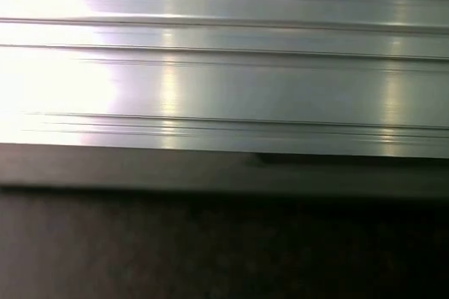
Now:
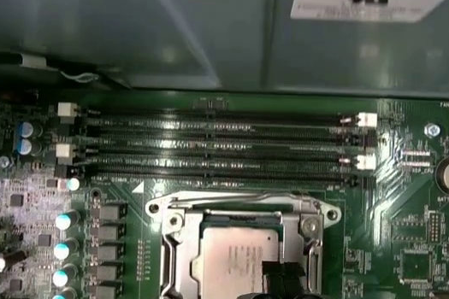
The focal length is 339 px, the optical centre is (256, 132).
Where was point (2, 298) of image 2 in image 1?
out of view
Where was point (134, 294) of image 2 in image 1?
out of view
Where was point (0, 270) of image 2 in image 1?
out of view
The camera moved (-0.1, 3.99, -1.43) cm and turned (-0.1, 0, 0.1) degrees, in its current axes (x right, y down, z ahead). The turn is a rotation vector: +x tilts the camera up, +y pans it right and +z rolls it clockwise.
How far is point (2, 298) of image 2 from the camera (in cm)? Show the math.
Match in image 1: out of view, so can't triangulate
Depth: about 17.8 cm
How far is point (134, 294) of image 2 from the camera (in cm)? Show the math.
Match in image 1: out of view, so can't triangulate
Depth: about 17.8 cm
